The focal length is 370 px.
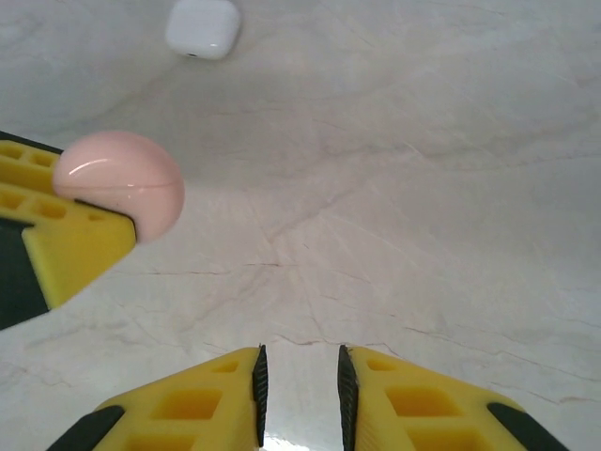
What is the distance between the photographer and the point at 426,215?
8.69 inches

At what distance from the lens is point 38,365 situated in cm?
29.7

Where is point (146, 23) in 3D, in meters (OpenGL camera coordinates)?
(-0.132, 0.179, -0.321)

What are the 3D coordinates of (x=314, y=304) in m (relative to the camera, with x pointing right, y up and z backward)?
(0.011, -0.049, -0.233)

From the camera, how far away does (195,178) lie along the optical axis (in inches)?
10.93

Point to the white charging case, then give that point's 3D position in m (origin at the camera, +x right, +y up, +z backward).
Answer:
(202, 26), at (-0.071, 0.151, -0.276)

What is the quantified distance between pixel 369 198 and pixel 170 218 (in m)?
0.128

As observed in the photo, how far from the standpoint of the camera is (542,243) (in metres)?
0.199

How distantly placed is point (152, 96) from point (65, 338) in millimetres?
209

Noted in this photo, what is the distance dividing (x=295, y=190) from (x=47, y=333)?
0.779 ft

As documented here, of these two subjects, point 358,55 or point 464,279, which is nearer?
point 464,279

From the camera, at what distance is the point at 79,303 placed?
294 millimetres

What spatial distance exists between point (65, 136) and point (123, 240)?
0.813 feet

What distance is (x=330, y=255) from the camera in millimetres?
236

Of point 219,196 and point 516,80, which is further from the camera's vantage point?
point 219,196

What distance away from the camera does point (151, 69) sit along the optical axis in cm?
31.0

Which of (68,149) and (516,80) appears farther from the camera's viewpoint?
(516,80)

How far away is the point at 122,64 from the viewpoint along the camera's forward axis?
1.057 ft
